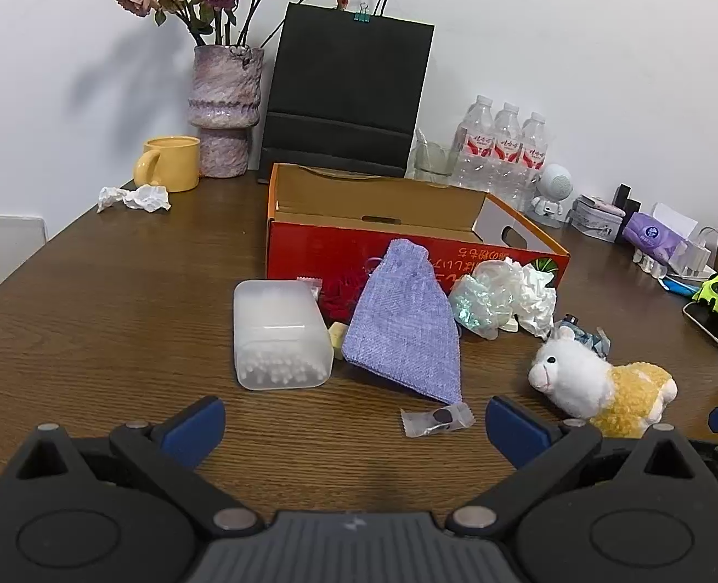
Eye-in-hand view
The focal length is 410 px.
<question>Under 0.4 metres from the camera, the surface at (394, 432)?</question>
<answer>yes</answer>
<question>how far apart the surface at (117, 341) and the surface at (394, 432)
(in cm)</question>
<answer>Best guess: 22.2 centimetres.</answer>
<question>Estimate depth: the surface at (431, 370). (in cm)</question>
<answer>Somewhere near 29.2 centimetres.</answer>
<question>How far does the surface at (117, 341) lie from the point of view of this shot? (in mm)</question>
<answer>Around 281 millimetres.</answer>
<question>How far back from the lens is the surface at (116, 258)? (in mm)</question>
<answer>390 millimetres.</answer>
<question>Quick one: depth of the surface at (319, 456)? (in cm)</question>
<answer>Somewhere near 23.1 centimetres.</answer>
